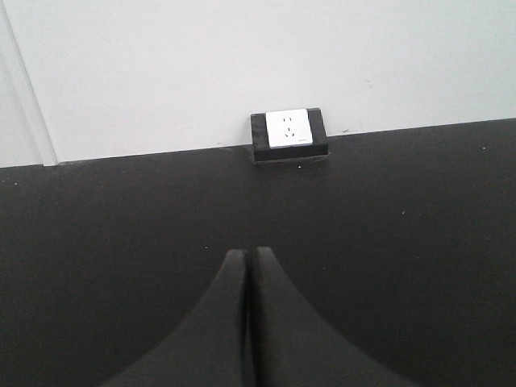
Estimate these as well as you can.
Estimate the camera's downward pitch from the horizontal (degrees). 31 degrees
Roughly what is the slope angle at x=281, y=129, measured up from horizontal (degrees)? 31 degrees
